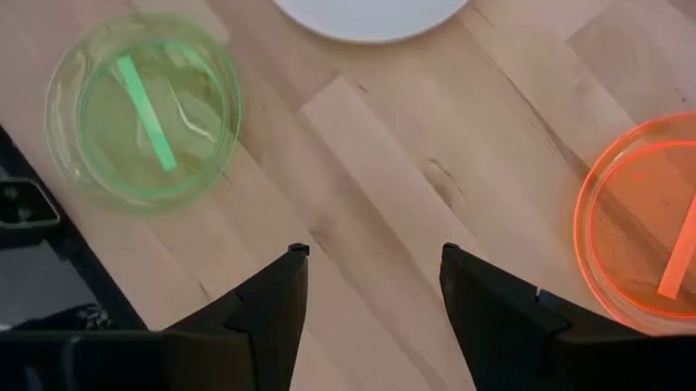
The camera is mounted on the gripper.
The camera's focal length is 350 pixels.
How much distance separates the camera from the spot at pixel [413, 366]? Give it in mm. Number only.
260
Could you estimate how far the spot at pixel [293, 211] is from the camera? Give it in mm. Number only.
266
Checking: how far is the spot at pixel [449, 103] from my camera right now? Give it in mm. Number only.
257
